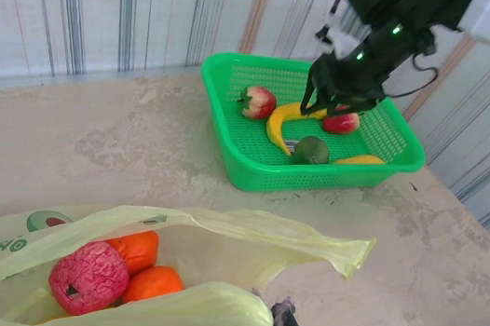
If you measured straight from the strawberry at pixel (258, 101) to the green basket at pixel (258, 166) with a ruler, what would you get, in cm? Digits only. 19.9
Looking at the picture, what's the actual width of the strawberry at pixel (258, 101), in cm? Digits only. 6.6
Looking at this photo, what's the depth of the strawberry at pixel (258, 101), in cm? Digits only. 64.3
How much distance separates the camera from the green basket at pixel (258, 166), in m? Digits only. 0.490
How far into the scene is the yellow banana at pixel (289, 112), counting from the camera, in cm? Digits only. 68.6
